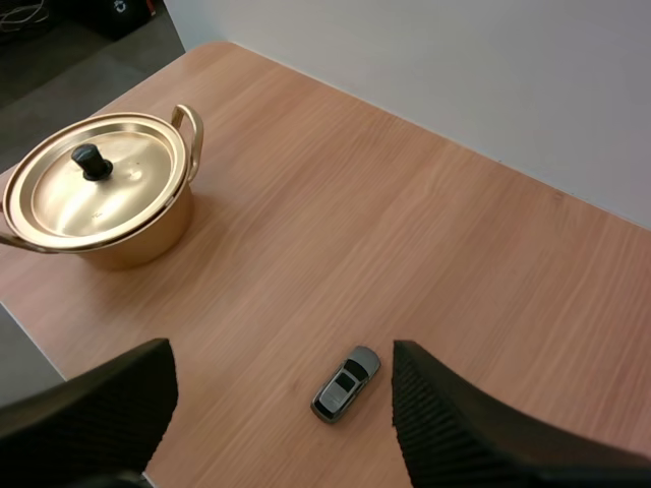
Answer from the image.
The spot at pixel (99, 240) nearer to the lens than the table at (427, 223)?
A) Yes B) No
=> A) Yes
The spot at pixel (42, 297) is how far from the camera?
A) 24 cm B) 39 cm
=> B) 39 cm
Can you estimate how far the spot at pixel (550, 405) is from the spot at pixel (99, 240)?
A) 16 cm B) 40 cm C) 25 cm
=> B) 40 cm
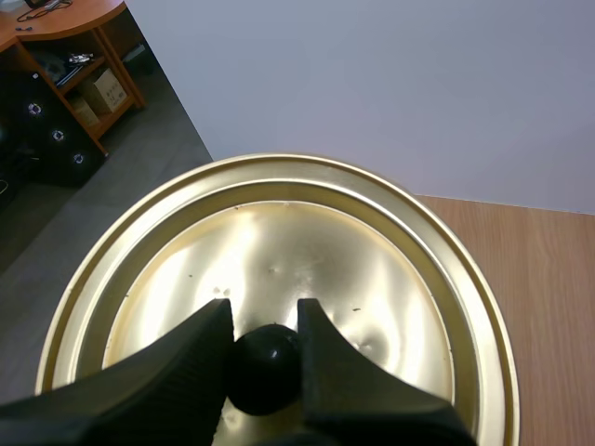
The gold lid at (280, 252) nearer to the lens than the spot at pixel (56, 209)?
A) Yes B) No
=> A) Yes
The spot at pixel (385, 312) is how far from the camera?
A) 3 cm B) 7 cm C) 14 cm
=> C) 14 cm
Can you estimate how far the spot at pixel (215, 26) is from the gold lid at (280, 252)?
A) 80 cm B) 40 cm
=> B) 40 cm
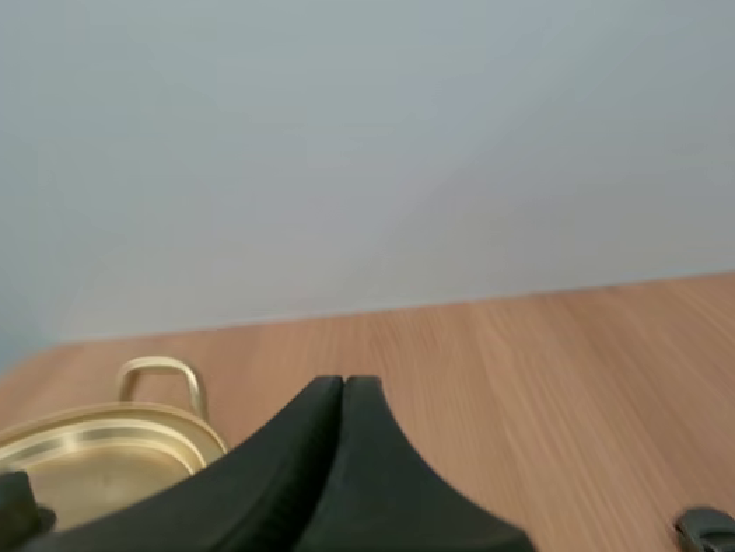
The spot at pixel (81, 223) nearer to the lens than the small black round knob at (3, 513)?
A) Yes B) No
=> B) No
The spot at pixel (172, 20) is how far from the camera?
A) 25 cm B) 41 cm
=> B) 41 cm
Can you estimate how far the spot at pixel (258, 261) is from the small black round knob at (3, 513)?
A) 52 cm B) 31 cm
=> B) 31 cm
